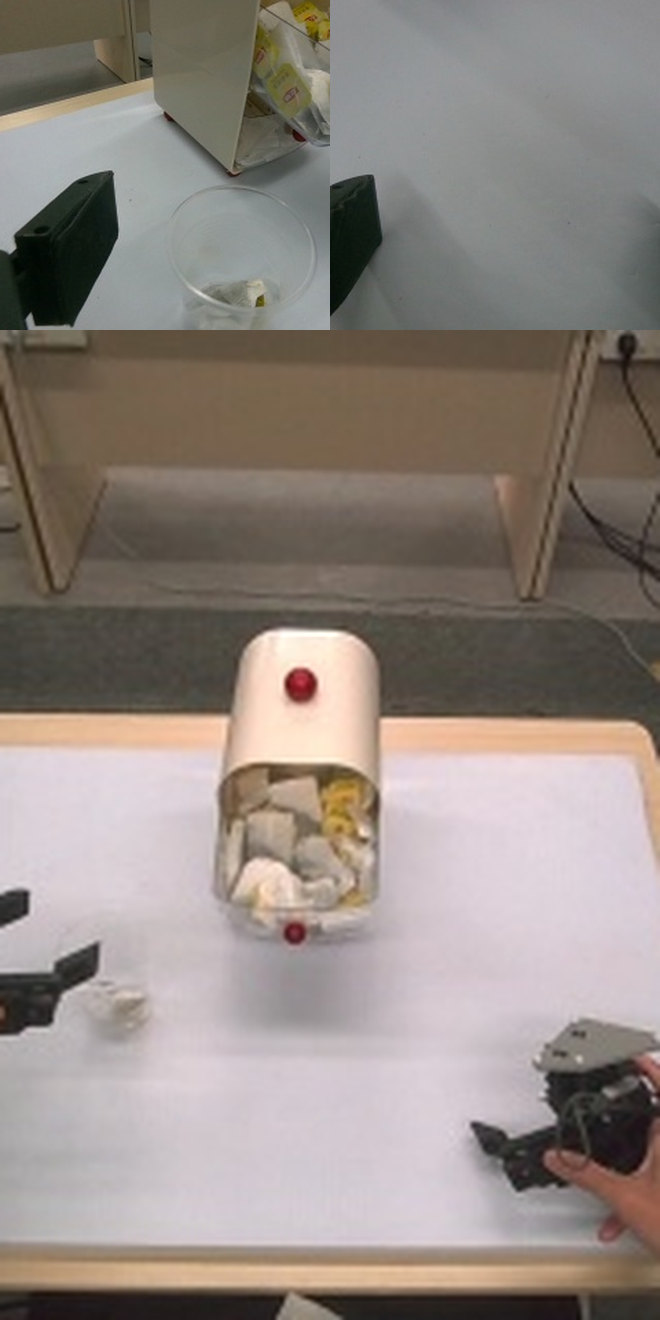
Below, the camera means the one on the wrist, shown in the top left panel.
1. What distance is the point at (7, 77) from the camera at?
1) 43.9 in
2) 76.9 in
2
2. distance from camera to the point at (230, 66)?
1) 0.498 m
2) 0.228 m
2
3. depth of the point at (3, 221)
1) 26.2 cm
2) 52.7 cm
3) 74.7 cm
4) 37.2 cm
1
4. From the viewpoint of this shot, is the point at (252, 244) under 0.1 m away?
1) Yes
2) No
2
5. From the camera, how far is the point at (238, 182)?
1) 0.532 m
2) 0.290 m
2
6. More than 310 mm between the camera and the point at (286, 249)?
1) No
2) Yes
1
